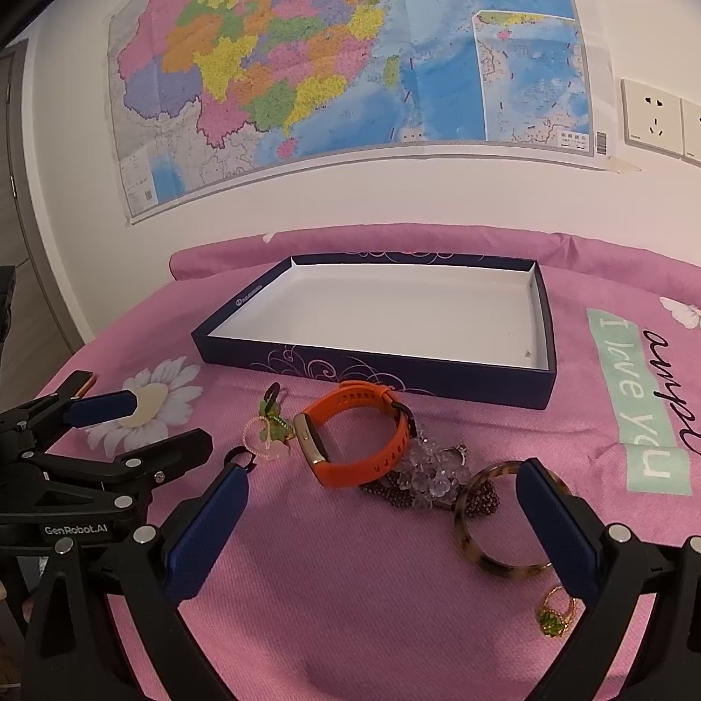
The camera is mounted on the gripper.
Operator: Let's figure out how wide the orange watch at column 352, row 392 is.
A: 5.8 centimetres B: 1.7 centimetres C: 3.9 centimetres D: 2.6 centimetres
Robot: A
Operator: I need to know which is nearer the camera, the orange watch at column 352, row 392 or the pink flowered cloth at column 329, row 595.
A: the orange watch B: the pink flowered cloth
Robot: B
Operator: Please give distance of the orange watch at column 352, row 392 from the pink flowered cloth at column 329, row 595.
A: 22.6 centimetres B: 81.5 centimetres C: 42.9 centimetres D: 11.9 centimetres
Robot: D
